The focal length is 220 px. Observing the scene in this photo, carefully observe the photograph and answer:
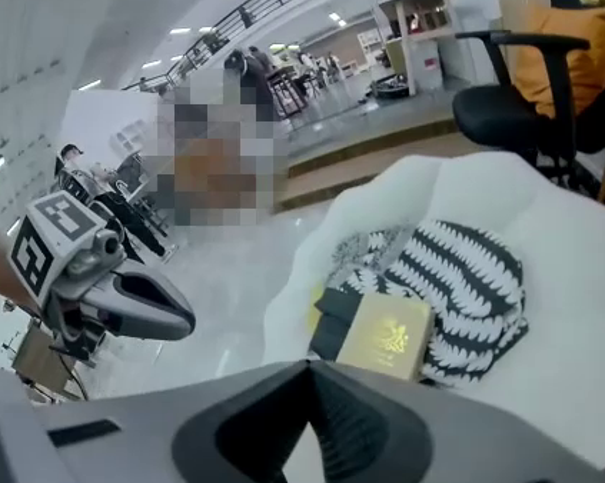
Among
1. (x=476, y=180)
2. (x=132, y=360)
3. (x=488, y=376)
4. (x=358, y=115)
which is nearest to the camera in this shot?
(x=488, y=376)

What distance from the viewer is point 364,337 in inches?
15.67

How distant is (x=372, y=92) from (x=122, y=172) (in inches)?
159.83

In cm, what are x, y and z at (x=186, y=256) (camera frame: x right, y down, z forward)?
(-117.3, 14.0, 203.4)

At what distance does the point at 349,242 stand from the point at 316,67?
5048mm

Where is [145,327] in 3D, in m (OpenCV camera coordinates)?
(-0.144, 0.076, 0.162)

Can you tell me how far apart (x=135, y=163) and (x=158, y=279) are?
168.03 inches

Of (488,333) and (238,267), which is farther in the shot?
(238,267)

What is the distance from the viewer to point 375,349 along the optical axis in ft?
1.20

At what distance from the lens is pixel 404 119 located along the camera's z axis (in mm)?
1349

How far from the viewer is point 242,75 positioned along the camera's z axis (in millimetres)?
2338

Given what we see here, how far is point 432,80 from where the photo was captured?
1409 millimetres

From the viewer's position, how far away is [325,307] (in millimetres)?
547

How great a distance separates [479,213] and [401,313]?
266 millimetres

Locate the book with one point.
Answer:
(385, 335)

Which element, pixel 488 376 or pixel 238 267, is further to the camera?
pixel 238 267

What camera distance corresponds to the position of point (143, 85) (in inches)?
169.08

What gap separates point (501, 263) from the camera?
0.26m
